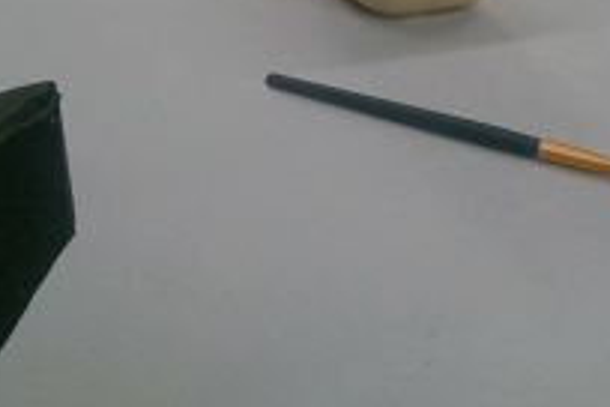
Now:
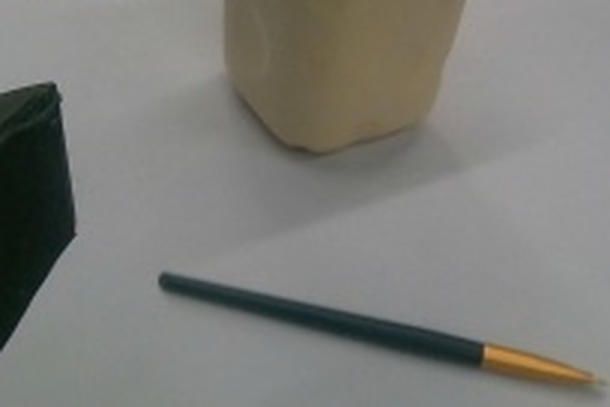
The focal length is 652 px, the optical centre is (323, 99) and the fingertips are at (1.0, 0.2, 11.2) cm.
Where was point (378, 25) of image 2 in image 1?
out of view
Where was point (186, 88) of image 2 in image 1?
out of view
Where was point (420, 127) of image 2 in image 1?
[476, 9]
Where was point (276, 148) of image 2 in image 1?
[354, 10]
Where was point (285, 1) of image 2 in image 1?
out of view
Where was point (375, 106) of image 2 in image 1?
out of view
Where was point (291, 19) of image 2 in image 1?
out of view
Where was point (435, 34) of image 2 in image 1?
out of view
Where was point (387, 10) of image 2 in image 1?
out of view
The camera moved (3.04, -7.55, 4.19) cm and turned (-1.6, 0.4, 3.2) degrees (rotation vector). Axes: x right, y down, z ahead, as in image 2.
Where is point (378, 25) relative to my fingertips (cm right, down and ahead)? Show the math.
Same point in image 1: out of view, so can't triangulate
Estimated depth ≈ 24.3 cm
Right of the camera = (x - centre x) × depth / focal length = (378 - 323) × 24.3 / 652 = 2.0 cm
Down from the camera = (y - centre y) × depth / focal length = (25 - 99) × 24.3 / 652 = -2.8 cm
From the fingertips = (right, down, depth) - fingertips = (2.0, -2.8, 24.3) - (1.0, 0.2, 11.2) = (1.0, -3.0, 13.1) cm
If I closed now, would that point be between the fingertips? no
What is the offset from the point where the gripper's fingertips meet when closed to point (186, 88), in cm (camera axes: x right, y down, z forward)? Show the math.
Same point in image 1: out of view, so can't triangulate
Estimated depth ≈ 31.0 cm
Right of the camera = (x - centre x) × depth / focal length = (186 - 323) × 31.0 / 652 = -6.5 cm
Down from the camera = (y - centre y) × depth / focal length = (88 - 99) × 31.0 / 652 = -0.5 cm
From the fingertips = (right, down, depth) - fingertips = (-6.5, -0.5, 31.0) - (1.0, 0.2, 11.2) = (-7.5, -0.7, 19.8) cm
If I closed now, would that point be between the fingertips? no
